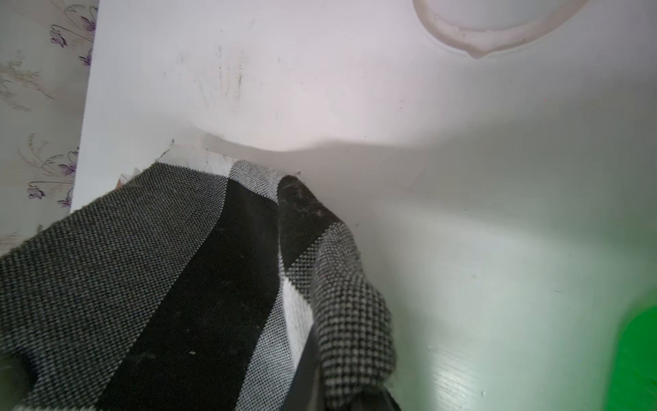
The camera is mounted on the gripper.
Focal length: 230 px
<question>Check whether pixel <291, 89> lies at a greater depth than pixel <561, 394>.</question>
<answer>yes</answer>
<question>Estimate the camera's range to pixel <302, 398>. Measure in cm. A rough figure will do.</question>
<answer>6cm</answer>
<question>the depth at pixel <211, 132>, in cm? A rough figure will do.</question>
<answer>25cm</answer>
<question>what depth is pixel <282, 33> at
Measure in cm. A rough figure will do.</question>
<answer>23cm</answer>
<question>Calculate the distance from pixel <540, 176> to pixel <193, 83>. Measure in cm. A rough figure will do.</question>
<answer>34cm</answer>
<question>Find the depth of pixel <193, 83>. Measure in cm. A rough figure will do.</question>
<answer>27cm</answer>
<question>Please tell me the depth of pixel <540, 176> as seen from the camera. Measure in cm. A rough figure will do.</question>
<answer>16cm</answer>
